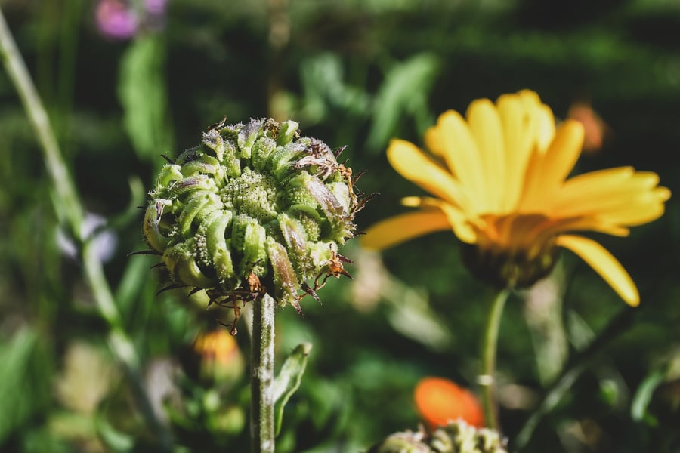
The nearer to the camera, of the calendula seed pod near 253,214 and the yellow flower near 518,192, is the calendula seed pod.
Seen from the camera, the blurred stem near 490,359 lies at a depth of 19 centimeters.
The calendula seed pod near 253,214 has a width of 3 centimeters.
